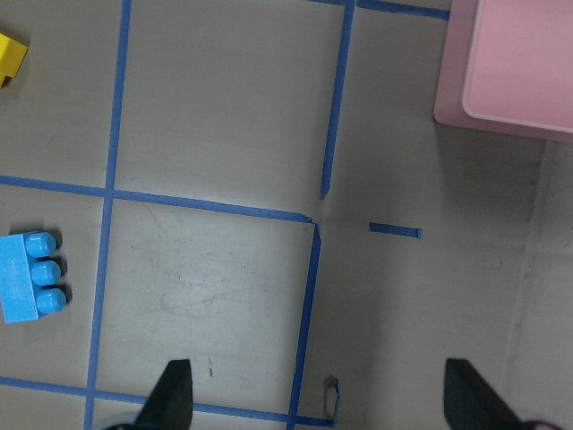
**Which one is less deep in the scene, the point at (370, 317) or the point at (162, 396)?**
point at (162, 396)

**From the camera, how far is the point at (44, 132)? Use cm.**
46.2

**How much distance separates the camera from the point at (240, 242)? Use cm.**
47.2

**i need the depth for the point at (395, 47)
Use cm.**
45.1

